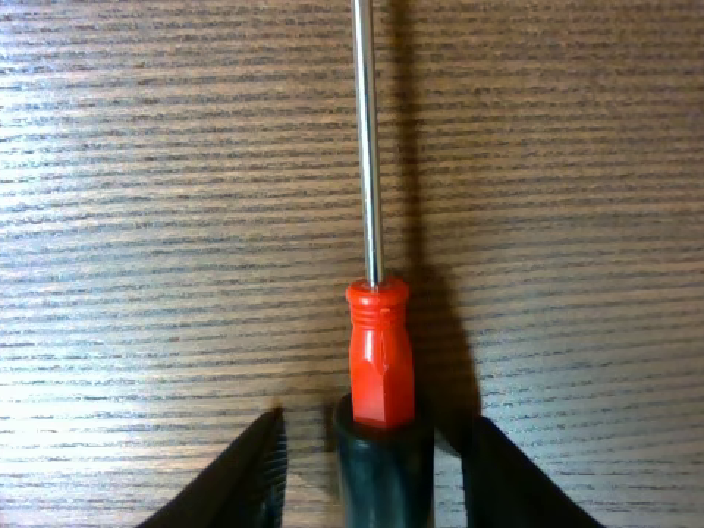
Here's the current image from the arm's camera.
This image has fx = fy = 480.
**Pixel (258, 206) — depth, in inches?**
Looks like 3.3in.

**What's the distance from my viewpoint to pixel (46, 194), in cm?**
Approximately 8.4cm.

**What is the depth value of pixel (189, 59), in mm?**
Maybe 76mm.

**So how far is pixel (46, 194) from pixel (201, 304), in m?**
About 0.032m.

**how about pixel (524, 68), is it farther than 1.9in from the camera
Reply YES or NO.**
YES

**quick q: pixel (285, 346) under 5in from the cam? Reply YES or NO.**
YES

